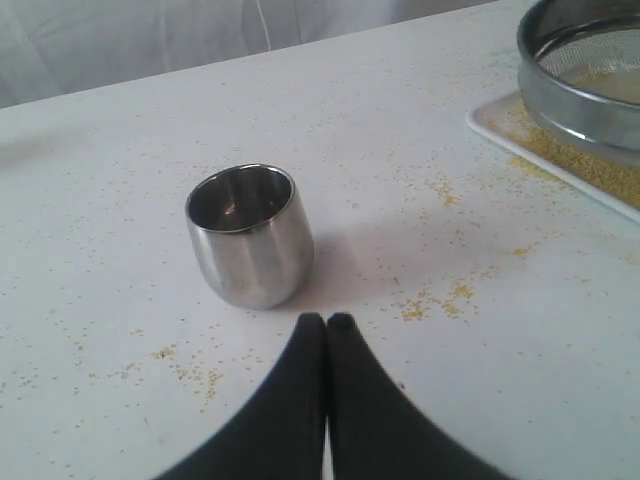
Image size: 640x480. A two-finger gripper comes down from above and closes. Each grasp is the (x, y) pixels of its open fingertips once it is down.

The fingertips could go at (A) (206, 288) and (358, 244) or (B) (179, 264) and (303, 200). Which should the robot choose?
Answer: B

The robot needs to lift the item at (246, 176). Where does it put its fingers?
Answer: [[178, 256], [319, 214]]

